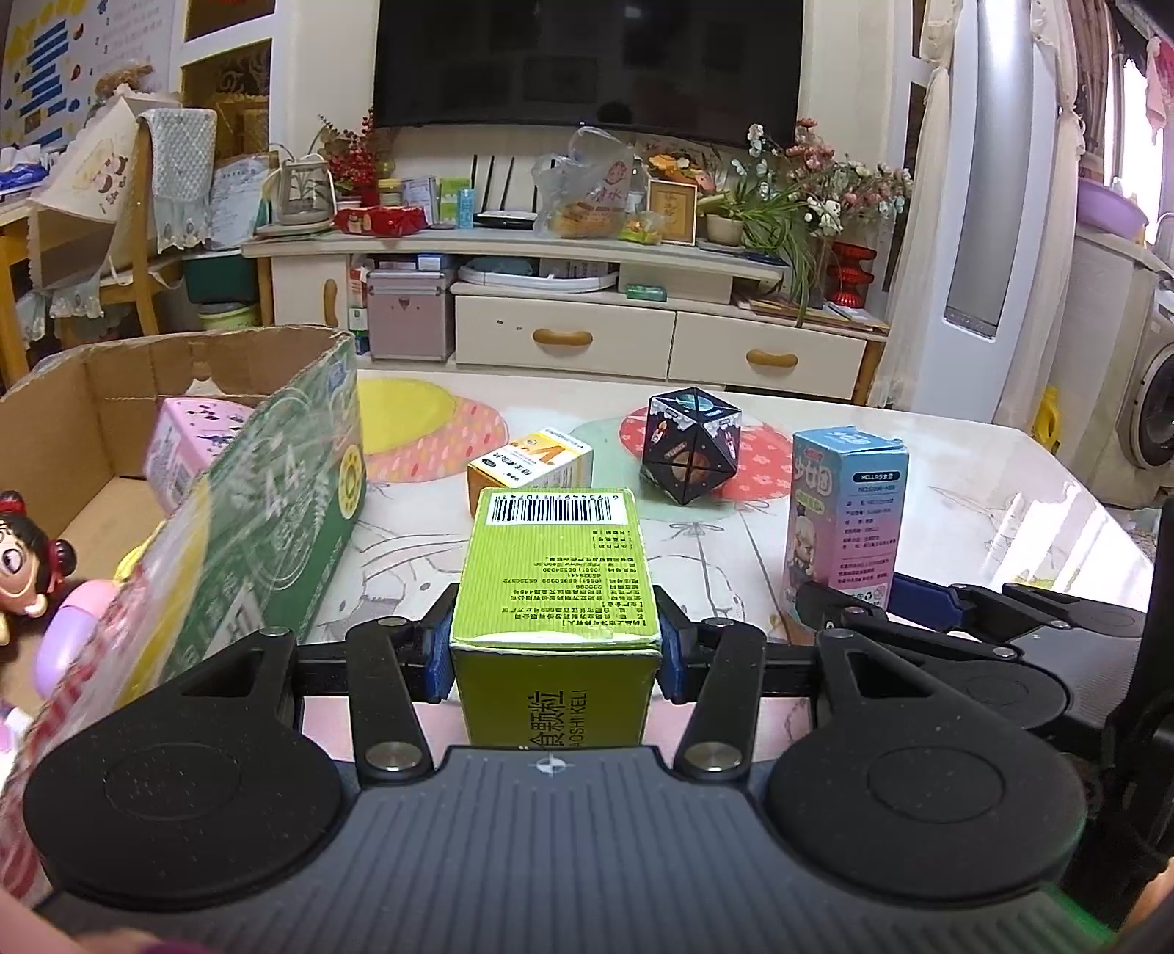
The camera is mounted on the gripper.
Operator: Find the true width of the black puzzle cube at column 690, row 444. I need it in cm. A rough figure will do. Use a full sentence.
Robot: Edge to edge, the black puzzle cube at column 690, row 444 spans 6 centimetres.
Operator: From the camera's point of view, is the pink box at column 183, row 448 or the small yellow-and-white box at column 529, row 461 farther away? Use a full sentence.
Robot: Of the two, the small yellow-and-white box at column 529, row 461 and the pink box at column 183, row 448, the farther is the small yellow-and-white box.
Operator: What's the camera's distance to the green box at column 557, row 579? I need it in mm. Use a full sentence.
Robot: Relative to the camera, the green box at column 557, row 579 sits at a depth of 128 millimetres.
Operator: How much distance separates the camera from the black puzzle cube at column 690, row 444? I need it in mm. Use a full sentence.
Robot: Relative to the camera, the black puzzle cube at column 690, row 444 sits at a depth of 302 millimetres.
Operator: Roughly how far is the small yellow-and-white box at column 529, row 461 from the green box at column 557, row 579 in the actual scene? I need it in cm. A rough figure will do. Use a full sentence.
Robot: The small yellow-and-white box at column 529, row 461 and the green box at column 557, row 579 sit about 14 centimetres from each other.
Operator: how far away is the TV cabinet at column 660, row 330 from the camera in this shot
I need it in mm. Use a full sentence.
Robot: From the lens, the TV cabinet at column 660, row 330 is about 1242 millimetres away.
